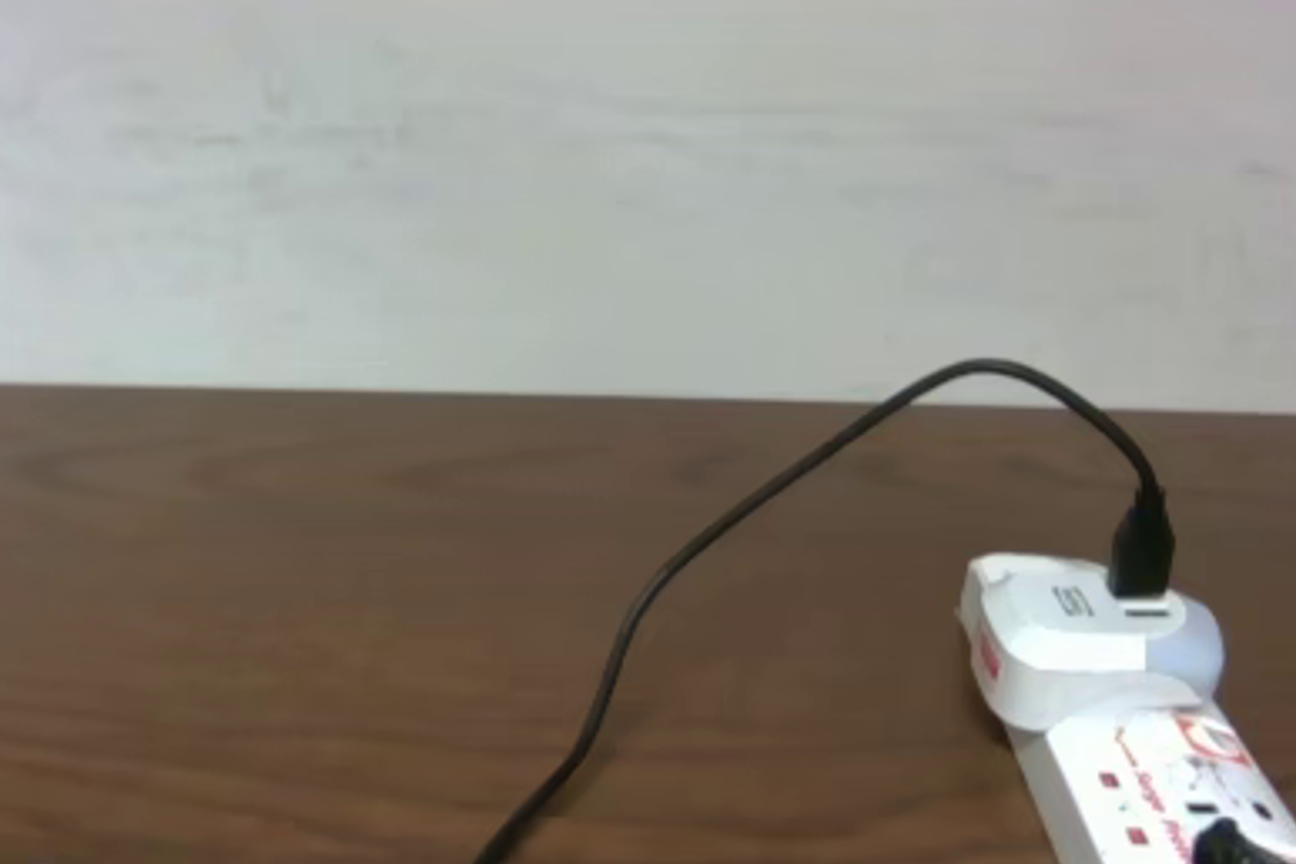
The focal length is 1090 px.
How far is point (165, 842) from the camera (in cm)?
32.8
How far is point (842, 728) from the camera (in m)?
0.38
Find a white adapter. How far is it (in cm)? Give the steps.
Position in the image: (1096, 664)
Edges: (1050, 833), (1244, 750)
Apparent span = √((1244 − 1050)² + (833 − 750)²) = 211 px
True span ≈ 6.6 cm
Distance = focal length × true span ÷ apparent span = 1090 × 6.6 ÷ 211 = 34.1 cm
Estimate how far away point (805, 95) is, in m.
0.53
